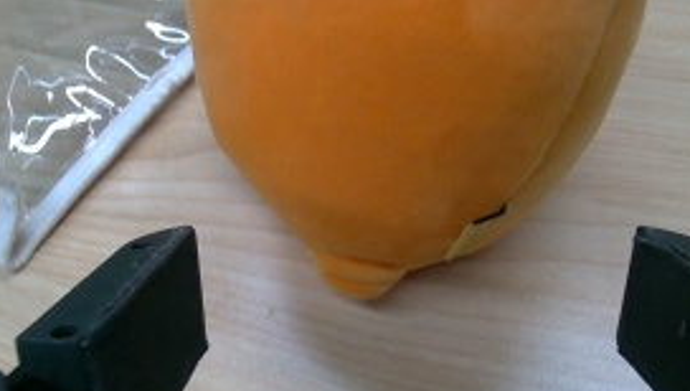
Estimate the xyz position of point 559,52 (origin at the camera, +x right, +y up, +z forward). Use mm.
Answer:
(37, 25, 97)

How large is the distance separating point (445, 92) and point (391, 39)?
1.4 cm

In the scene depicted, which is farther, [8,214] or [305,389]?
[8,214]

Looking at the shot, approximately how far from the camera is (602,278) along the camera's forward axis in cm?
16.5

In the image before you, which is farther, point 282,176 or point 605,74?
point 282,176

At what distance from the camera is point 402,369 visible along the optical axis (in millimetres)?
154

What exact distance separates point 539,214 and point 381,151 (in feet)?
0.299

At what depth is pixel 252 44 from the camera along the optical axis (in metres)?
0.120

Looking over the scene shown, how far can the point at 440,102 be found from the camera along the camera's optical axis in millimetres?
104

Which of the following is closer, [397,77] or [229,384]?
[397,77]

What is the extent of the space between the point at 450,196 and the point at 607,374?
75 millimetres

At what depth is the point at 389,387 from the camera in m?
0.151

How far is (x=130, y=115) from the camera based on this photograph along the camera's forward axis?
0.234m

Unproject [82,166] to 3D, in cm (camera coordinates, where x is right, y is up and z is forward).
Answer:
(-10.2, 1.1, 22.0)

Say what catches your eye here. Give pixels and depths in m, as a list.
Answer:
- plush toy (412,87): 0.105 m

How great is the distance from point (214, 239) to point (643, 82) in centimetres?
17.7

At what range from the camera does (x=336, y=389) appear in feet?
0.501

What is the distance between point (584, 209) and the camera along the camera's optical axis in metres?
0.182
